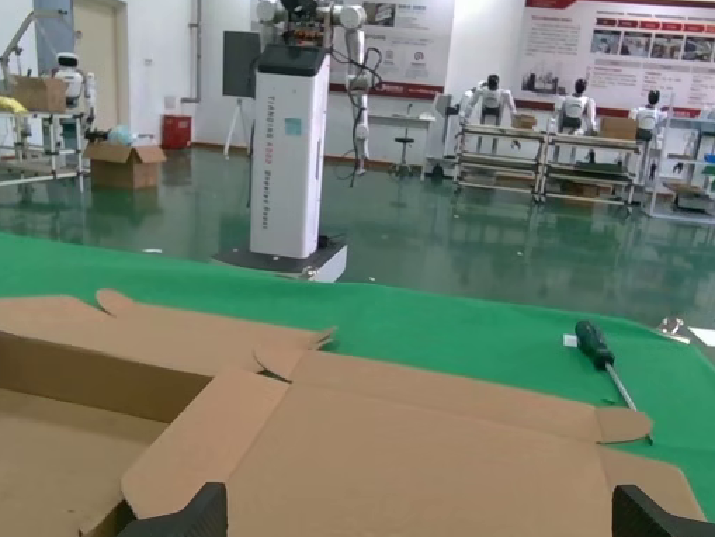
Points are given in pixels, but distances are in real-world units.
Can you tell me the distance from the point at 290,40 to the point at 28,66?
4127mm

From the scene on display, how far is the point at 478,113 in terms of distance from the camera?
6234 millimetres

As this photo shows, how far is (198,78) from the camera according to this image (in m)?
7.108

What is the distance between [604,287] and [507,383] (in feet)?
10.718

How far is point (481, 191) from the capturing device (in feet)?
20.175

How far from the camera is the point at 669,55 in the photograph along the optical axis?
19.472 ft

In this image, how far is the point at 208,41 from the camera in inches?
272.60

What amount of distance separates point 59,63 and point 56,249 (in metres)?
5.026

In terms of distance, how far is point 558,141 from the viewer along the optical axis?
19.382 feet

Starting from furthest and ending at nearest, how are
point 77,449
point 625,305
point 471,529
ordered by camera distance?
point 625,305 > point 77,449 > point 471,529

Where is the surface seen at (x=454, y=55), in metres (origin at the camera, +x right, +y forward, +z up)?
(1.138, 6.392, 2.493)

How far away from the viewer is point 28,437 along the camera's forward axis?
1.398 ft

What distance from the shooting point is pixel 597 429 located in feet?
1.303

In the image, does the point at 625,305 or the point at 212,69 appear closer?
the point at 625,305

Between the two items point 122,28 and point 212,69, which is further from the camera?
point 212,69

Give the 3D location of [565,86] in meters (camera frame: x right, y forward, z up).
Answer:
(2.395, 6.224, 2.095)

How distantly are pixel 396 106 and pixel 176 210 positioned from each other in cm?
326.6
